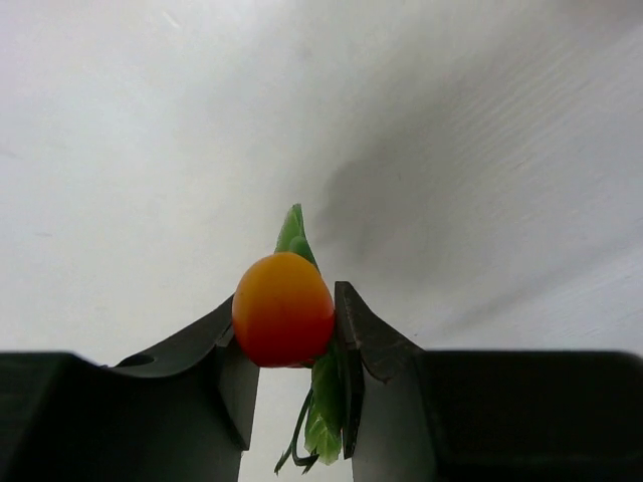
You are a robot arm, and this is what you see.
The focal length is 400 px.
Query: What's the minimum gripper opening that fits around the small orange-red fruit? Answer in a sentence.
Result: I'd put it at 2.6 centimeters.
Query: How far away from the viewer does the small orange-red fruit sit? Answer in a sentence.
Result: I'd estimate 9.7 centimeters.
